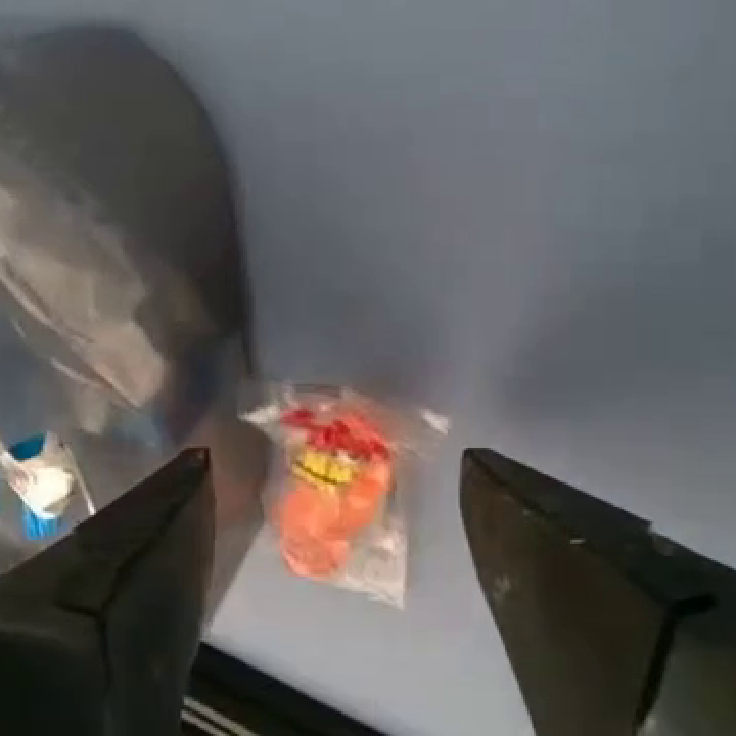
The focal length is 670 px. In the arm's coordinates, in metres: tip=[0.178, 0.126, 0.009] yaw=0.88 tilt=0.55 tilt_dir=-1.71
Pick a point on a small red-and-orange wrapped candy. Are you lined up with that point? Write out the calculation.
Small red-and-orange wrapped candy: at (334, 501)
Going straight down, the gripper lands at: (370, 445)
Offset right in the image ~ -0.005 m
Offset up in the image ~ -0.012 m
Image right, in the arm's axes = (cos(yaw), sin(yaw)) = (cos(0.88), sin(0.88)) = (0.637, 0.771)
Image up, in the arm's axes = (-sin(yaw), cos(yaw)) = (-0.771, 0.637)
Move = offset right * image right + offset up * image up = -0.005 * (0.637, 0.771) + (-0.012) * (-0.771, 0.637) = (0.006, -0.011) m
Target = tip + move = (0.178, 0.126) + (0.006, -0.011) = (0.184, 0.115) m
Distance to move = sqrt(0.006**2 + (-0.011)**2) = 0.013 m
Lined up (within 0.02 m)? 0.013 < 0.02, so yes
